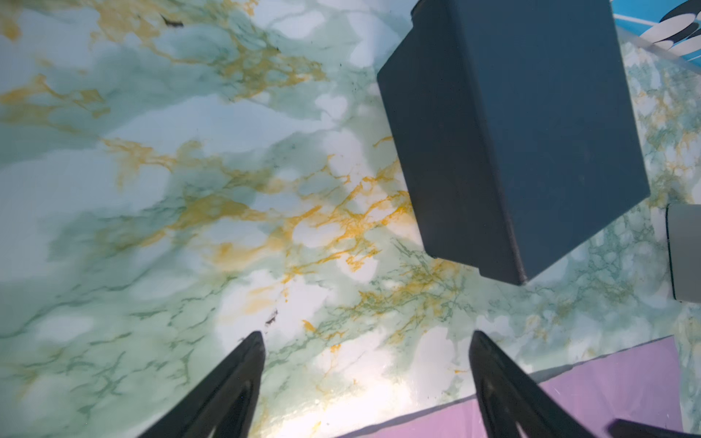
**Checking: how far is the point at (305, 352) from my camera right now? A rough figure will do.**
147 millimeters

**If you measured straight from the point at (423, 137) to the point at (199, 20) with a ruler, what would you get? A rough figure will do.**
139 millimeters

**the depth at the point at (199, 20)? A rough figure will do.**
134 millimeters

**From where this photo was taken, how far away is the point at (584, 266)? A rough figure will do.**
257 millimeters

